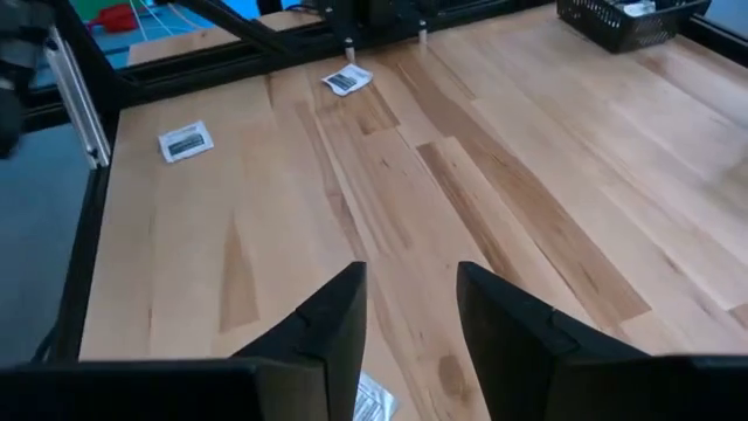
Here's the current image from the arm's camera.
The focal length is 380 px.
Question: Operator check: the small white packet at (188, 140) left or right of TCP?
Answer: left

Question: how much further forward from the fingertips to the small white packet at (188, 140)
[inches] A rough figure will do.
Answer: 13 inches

